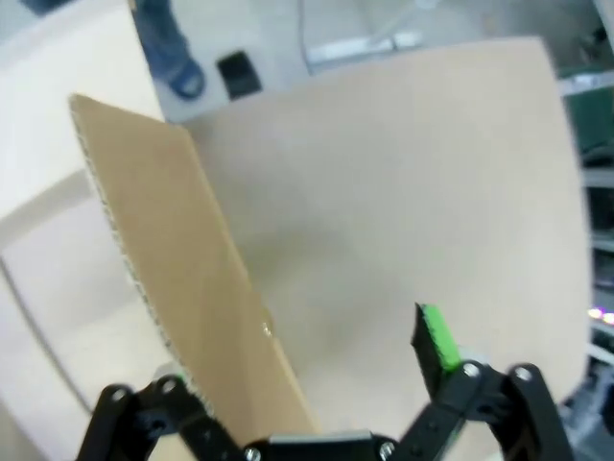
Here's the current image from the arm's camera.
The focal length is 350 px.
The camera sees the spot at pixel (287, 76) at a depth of 114.9 centimetres.
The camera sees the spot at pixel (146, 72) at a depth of 17.0 centimetres.
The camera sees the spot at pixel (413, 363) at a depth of 36.3 centimetres.
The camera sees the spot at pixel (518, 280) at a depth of 38.2 centimetres.
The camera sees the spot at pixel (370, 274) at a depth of 33.4 centimetres.
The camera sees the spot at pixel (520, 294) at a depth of 38.7 centimetres.
